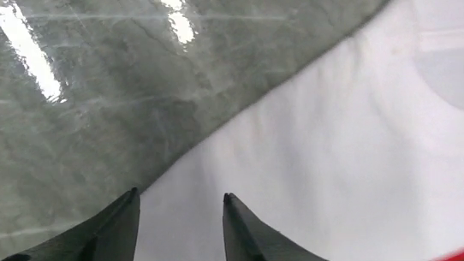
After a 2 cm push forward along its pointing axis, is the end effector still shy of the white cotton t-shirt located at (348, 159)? yes
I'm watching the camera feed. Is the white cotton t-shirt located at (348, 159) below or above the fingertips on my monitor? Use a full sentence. The white cotton t-shirt located at (348, 159) appears above the fingertips in the photo.
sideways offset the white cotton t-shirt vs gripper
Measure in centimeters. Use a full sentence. Measured sideways from the fingers, the position of the white cotton t-shirt is 9 cm right.
